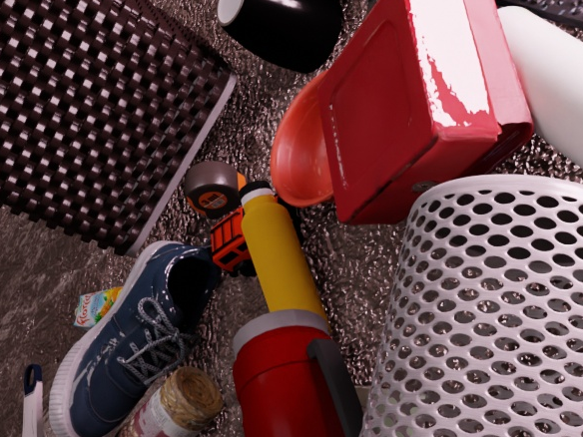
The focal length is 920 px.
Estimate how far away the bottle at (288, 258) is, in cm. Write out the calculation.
Edge pixels: (252, 183), (296, 310)
True size ≈ 11.3 cm
Size in pixels = sqrt((296 - 252)^2 + (310 - 183)^2) = 134 px
Distance = focal length * true size / size in pixels = 920 * 11.3 / 134 = 77.6 cm
